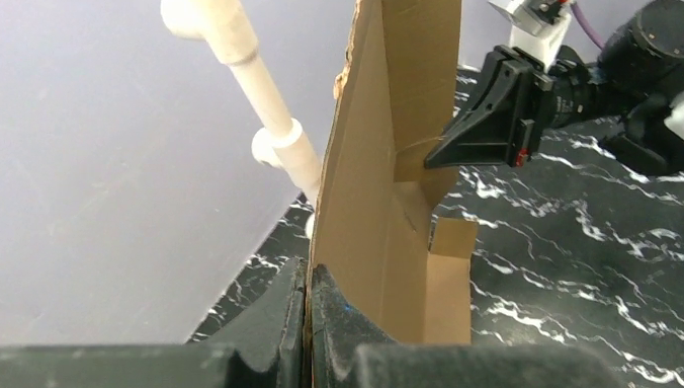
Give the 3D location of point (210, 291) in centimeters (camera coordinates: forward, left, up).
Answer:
(69.5, 21.4, -15.9)

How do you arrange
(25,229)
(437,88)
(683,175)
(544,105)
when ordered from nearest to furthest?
(437,88) → (544,105) → (25,229) → (683,175)

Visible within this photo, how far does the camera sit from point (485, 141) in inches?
17.19

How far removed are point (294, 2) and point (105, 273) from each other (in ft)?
1.536

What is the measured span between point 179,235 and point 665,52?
576 millimetres

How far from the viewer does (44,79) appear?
1.419 feet

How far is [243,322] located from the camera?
88 mm

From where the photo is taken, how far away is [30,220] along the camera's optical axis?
1.500ft

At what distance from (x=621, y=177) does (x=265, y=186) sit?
0.525 m

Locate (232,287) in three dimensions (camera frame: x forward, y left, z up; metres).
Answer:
(0.715, 0.184, -0.156)

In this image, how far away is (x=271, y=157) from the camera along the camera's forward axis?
0.415m

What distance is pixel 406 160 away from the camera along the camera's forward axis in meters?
0.464

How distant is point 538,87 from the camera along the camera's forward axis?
0.397 m

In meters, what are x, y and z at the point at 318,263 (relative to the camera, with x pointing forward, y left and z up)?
(0.137, 0.008, -0.022)

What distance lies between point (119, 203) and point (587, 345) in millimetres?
591

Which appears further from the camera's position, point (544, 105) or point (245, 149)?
point (245, 149)

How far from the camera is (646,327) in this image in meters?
0.513

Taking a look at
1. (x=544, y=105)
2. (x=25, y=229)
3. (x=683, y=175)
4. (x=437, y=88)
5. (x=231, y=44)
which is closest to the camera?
(x=231, y=44)

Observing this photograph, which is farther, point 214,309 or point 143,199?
point 214,309

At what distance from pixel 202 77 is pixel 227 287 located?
1.124ft

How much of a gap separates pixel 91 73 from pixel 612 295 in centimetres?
65.9

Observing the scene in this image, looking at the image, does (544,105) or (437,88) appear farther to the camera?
(544,105)

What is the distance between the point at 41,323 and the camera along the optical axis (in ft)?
1.630
